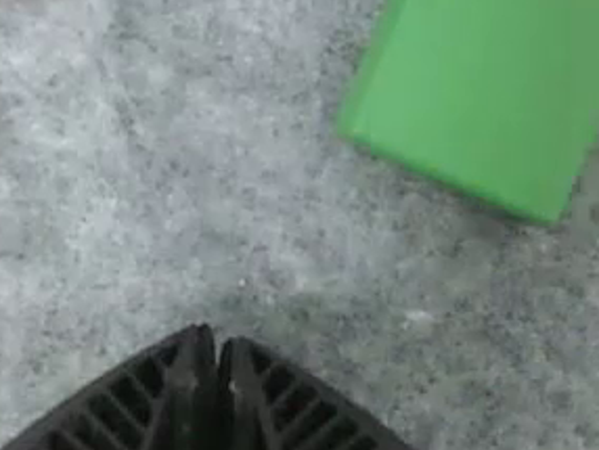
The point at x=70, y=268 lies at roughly 13.1 cm from the camera.
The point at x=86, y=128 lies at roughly 13.2 cm from the camera.
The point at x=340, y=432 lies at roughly 10.9 cm from the camera.
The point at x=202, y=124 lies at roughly 13.6 cm from the camera.
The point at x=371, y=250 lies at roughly 14.1 cm from the camera.
